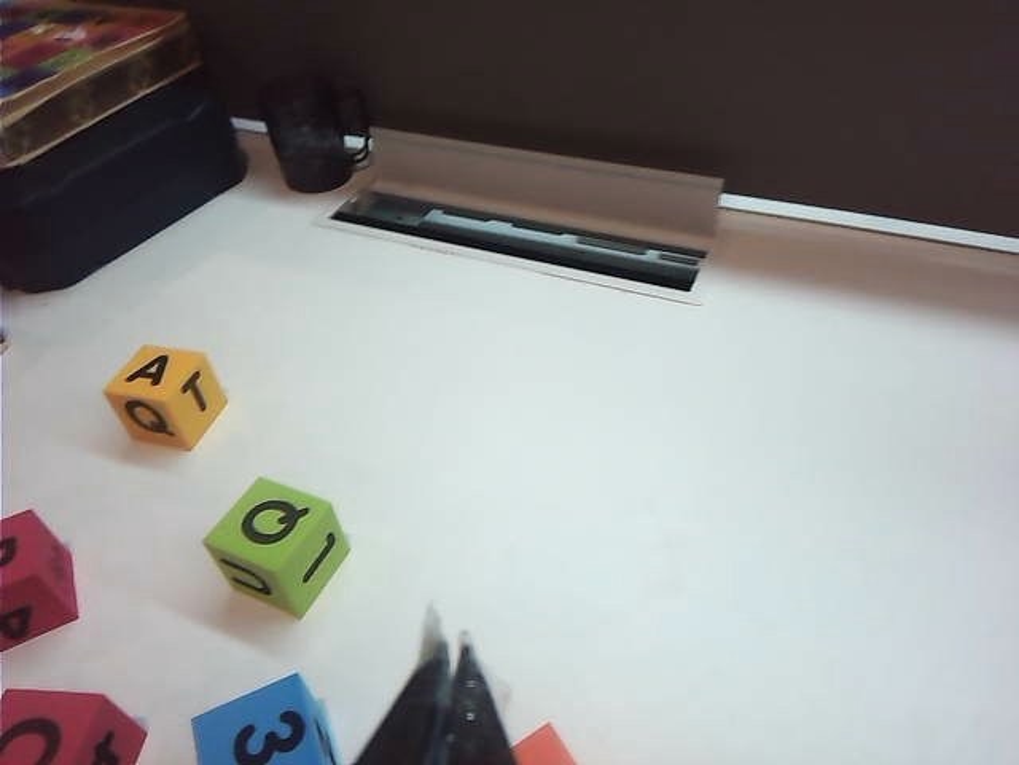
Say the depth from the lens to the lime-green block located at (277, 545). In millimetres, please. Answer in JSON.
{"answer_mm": 397}
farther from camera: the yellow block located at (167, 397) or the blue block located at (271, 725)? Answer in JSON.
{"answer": "yellow block"}
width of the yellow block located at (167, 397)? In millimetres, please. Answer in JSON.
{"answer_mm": 71}
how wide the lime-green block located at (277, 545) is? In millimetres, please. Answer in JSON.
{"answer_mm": 69}
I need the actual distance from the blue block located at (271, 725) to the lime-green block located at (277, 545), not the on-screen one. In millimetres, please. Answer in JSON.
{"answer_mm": 97}
